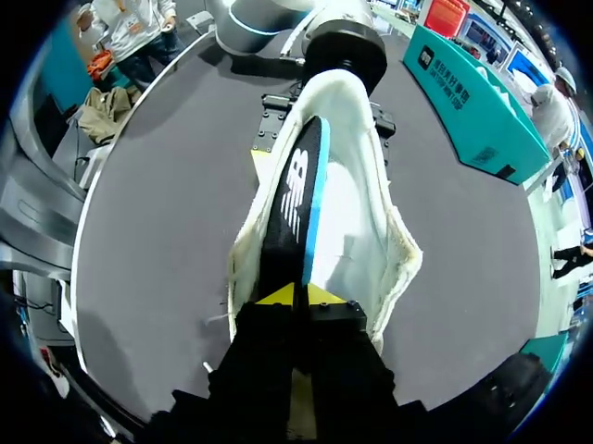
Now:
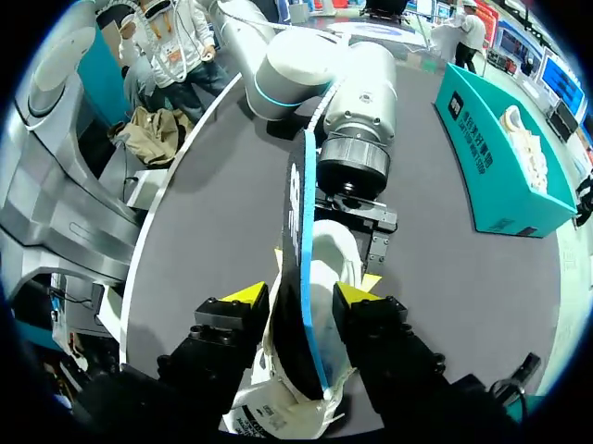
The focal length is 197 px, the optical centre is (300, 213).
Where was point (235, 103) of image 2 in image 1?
[197, 55]
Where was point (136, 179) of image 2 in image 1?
[88, 159]
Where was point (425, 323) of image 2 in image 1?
[438, 248]
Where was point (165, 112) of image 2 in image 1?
[119, 90]
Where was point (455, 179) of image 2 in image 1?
[431, 117]
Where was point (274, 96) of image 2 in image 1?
[248, 21]
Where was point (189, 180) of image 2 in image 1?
[145, 124]
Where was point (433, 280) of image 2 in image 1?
[433, 202]
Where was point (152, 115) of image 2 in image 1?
[106, 94]
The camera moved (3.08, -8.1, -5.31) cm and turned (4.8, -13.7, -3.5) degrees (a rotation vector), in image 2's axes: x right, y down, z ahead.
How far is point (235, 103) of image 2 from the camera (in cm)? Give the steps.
Same point in image 1: (197, 55)
Lens distortion: too large to triangulate
Depth ≈ 48.1 cm
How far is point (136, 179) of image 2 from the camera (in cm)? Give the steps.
Same point in image 1: (88, 159)
Lens distortion: too large to triangulate
Depth ≈ 76.8 cm
